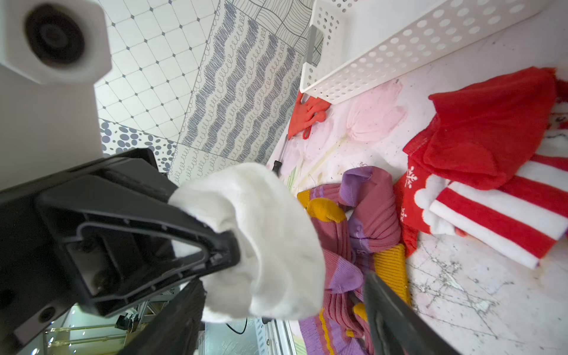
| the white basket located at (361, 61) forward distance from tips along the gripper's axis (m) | 0.25 |
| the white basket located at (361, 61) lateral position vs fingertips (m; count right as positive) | 0.11 |
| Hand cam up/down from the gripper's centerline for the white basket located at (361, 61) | up |
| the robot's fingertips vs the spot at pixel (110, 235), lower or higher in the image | lower |
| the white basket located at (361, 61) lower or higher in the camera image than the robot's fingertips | higher |
